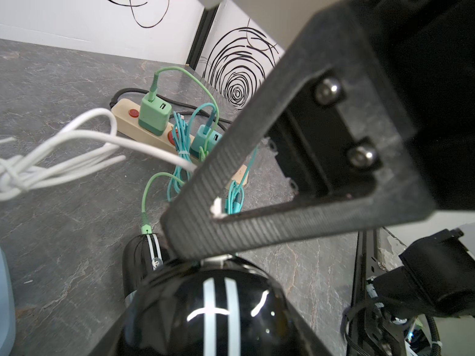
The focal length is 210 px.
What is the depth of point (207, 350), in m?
0.06
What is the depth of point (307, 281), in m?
0.32
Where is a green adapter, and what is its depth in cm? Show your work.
Location: (156, 110)
Edges: (147, 130), (160, 98)
Size in the image = √((160 − 147)² + (130 − 98)²) = 35 px
Real size ≈ 5.0 cm
Distance from the camera = focal length × real size ÷ size in the image = 210 × 5.0 ÷ 35 = 30.0 cm
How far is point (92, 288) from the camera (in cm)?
18.9
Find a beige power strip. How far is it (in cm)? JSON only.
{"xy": [128, 122], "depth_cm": 32.7}
